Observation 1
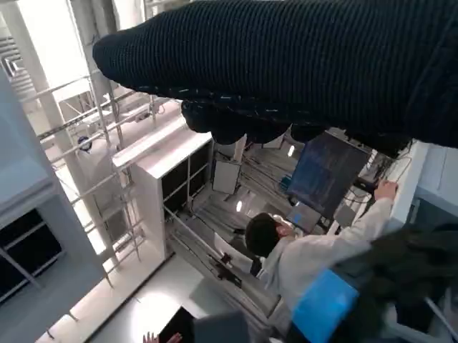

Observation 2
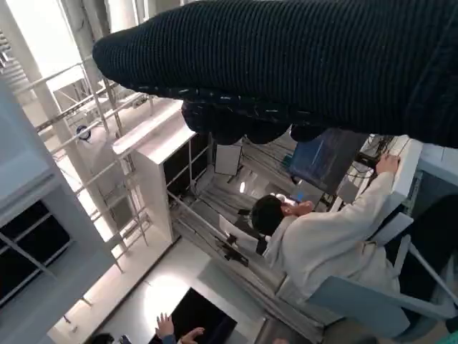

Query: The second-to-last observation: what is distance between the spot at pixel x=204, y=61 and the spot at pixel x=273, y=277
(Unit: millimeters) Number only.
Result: 1211
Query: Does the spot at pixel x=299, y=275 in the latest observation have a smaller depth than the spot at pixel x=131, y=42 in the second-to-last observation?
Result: No.
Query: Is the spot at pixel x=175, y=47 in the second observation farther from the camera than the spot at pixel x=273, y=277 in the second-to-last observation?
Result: No.
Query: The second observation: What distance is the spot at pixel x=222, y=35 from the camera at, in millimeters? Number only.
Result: 65
